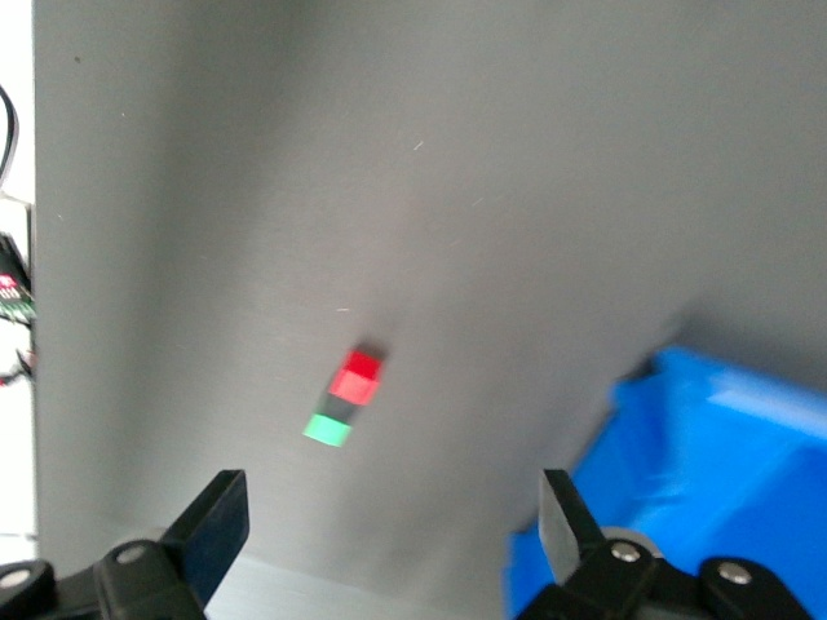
1. Looking at the red cube, how wide is it?
approximately 4 centimetres
